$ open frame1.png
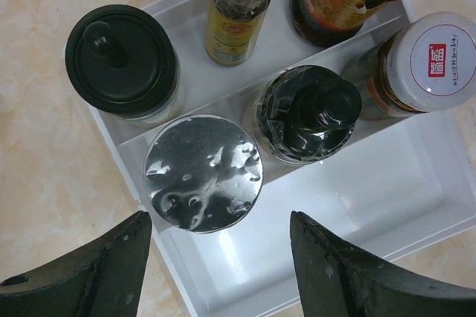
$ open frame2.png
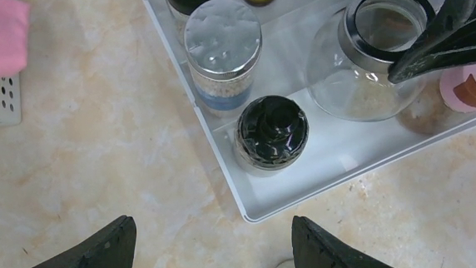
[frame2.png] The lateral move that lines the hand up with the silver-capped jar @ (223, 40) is 0.8 centimetres to the right.
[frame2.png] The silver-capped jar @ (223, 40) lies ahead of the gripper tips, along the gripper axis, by 16.0 centimetres.
